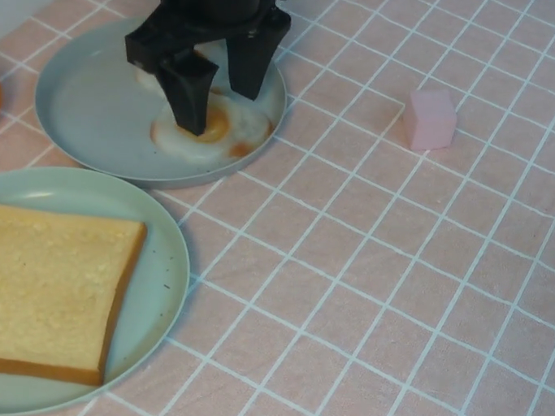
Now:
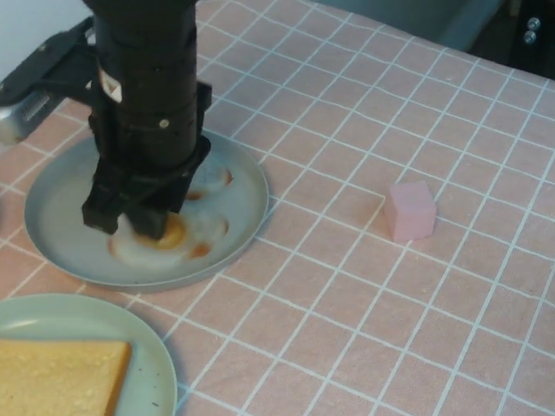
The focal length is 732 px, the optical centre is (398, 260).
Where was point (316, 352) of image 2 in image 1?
[327, 252]
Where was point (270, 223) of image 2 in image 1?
[288, 122]
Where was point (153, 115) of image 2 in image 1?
moved
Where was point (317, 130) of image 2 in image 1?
[338, 30]
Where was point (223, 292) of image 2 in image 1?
[236, 186]
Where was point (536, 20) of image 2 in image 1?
out of view
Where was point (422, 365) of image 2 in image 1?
[432, 273]
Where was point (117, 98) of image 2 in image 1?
moved
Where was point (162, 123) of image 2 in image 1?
moved
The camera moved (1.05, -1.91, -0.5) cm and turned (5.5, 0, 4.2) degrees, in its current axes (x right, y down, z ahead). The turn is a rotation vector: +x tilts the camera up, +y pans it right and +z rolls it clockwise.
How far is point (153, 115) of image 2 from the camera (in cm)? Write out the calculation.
In image 1: it moved, so can't triangulate
Depth ≈ 47.4 cm
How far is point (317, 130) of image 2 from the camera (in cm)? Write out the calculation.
In image 1: (338, 30)
Lens distortion: small
Without the rotation = (338, 30) rotated by (-5.5, 0, -4.2) degrees = (326, 110)
Parallax in y = 110 - 130 = -20 px
Pixels from centre = 110 - 260 = -150 px
Depth = (focal length × move down - pixels from centre × move ahead) / parallax = (732 × (-1.91) - (-150) × (-0.5)) / (-20) = (-1398.12 - 75) / (-20) = -1473.12 / (-20) = 73.7 cm
